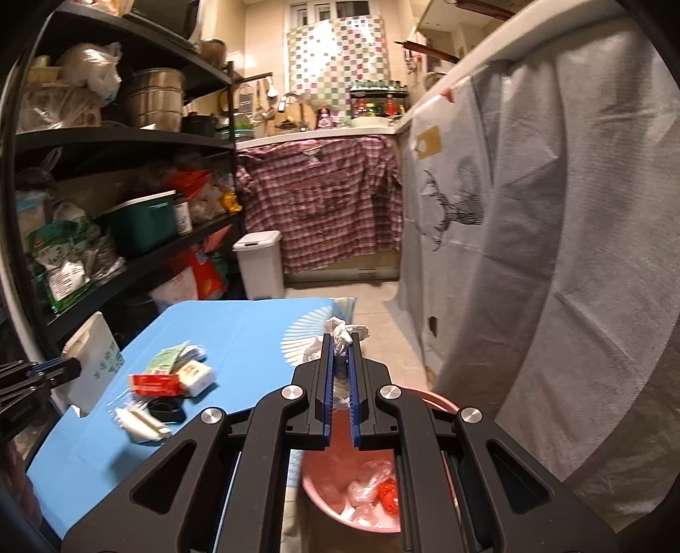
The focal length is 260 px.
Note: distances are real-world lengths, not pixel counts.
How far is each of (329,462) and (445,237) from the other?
1.622 ft

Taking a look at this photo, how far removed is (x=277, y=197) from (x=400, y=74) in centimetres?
127.3

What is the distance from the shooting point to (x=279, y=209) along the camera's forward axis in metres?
1.267

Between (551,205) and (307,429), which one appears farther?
(551,205)

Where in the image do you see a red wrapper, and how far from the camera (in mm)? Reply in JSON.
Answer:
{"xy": [154, 383], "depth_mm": 309}

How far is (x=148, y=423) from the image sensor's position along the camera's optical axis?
0.249 meters

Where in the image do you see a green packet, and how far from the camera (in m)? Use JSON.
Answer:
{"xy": [168, 360], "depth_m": 0.379}

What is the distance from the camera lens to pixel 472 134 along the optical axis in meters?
0.347

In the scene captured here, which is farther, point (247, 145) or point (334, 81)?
point (334, 81)

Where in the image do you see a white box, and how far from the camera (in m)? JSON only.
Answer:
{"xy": [196, 374], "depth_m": 0.344}

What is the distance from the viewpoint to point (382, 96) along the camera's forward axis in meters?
1.418

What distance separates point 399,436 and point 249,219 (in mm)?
1374

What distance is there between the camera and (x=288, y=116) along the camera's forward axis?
1.403 meters

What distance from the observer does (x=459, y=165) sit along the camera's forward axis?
1.337 feet

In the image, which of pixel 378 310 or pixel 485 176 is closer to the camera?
pixel 485 176

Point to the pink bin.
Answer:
[442,402]

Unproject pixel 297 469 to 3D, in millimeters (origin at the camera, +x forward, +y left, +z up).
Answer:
(241, 50, -220)

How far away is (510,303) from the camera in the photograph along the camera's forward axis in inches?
11.52

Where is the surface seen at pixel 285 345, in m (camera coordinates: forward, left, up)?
(0.472, 0.102, -0.125)

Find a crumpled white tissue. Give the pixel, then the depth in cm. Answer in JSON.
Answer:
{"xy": [340, 336], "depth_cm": 11.9}

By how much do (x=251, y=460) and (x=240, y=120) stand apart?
6.314 feet

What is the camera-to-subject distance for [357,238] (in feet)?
4.282
